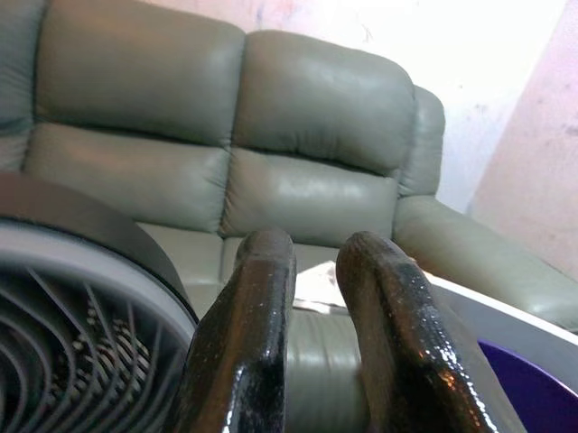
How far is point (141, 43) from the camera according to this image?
910mm

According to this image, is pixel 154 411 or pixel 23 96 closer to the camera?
pixel 154 411

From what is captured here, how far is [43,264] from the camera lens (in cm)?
19.0

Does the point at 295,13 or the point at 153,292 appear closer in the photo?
the point at 153,292

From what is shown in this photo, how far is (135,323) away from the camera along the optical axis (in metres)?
0.236

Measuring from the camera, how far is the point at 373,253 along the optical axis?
83 millimetres

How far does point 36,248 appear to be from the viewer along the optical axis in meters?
0.188

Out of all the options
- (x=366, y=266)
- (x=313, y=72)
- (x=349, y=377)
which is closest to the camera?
(x=366, y=266)

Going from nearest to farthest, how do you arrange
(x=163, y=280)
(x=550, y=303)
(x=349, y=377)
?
(x=163, y=280) < (x=349, y=377) < (x=550, y=303)

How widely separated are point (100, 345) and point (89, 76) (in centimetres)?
87.9

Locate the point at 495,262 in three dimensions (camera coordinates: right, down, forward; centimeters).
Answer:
(49.2, 11.7, 88.8)

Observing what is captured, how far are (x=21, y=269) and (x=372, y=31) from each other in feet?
4.265

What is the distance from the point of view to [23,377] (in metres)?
0.227

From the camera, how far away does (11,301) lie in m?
0.200

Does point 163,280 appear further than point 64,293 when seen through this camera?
Yes

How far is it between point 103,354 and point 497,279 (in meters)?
0.872

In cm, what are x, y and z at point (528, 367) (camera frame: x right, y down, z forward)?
(32.9, 21.3, 51.0)

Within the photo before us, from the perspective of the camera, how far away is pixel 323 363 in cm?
65.7

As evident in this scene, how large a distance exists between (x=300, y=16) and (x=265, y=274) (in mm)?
1291

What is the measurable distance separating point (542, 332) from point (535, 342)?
0.70 inches

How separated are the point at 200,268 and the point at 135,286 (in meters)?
0.615

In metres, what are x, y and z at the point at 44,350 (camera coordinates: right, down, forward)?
(-0.155, 0.085, 0.227)

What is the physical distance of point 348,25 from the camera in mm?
1217
